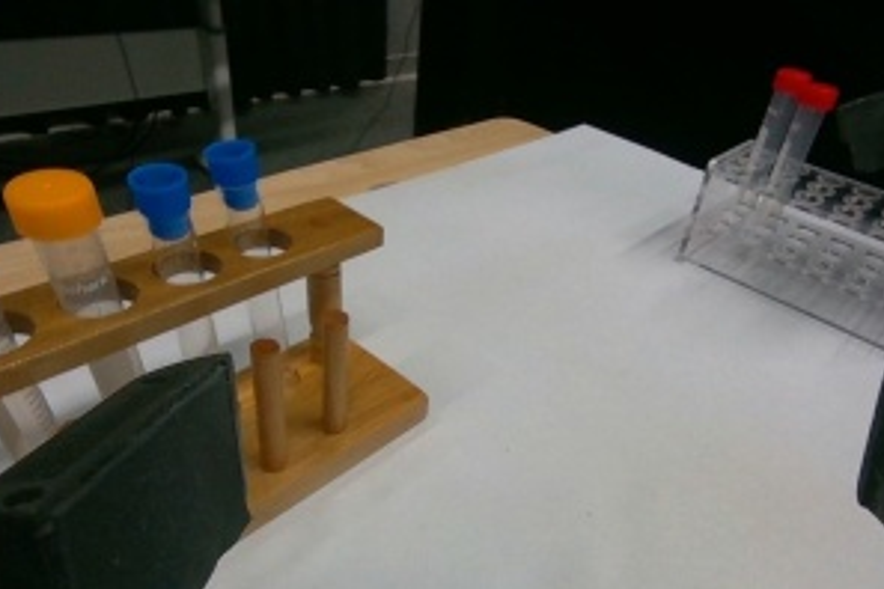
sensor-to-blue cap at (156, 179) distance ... 0.198 metres.
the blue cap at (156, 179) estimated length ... 0.022 metres.
